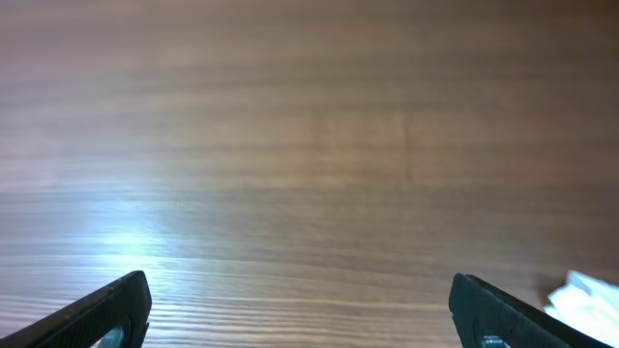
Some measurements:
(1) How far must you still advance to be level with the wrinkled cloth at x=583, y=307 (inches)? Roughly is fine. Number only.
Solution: 5
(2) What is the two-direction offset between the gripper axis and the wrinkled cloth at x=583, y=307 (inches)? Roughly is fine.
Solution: 9 right / 6 down
